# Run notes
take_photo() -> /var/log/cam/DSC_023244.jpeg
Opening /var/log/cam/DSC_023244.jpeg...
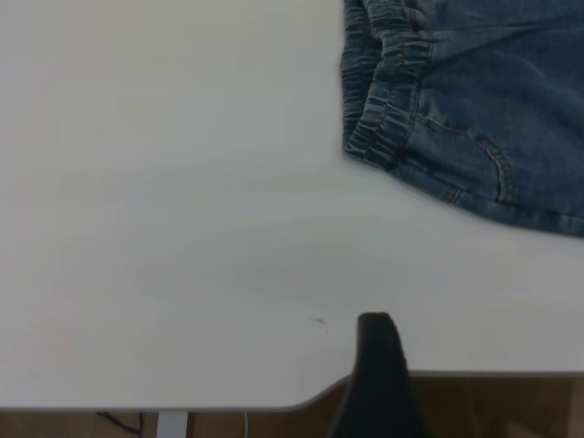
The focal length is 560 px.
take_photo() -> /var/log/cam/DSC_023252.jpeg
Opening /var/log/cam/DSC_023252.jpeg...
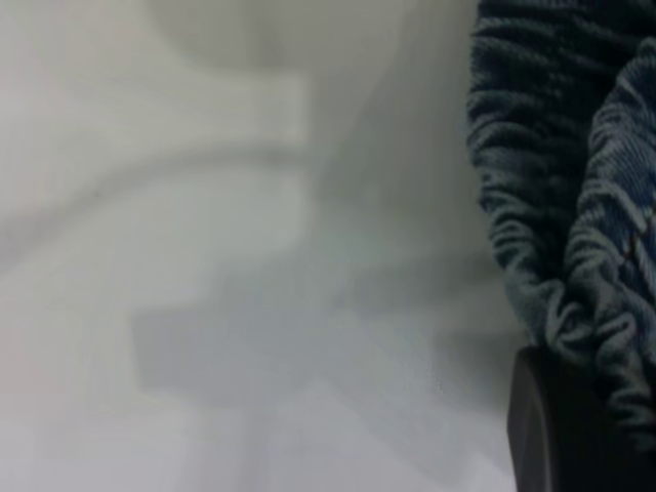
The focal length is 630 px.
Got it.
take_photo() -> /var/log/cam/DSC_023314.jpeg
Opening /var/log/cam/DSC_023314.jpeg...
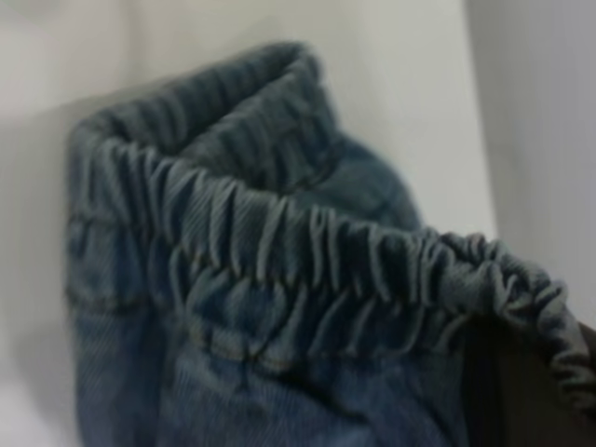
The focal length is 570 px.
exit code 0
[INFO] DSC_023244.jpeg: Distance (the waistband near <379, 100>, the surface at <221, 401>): 0.262 meters
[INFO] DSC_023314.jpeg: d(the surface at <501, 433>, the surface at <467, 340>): 0.041 meters
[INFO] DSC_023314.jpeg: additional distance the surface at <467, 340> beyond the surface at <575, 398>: 0.030 meters
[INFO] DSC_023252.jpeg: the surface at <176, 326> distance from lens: 0.145 meters
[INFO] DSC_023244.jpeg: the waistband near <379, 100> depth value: 0.456 meters
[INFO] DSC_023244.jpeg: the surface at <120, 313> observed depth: 0.404 meters
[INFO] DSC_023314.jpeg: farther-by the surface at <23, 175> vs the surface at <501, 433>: 0.068 meters
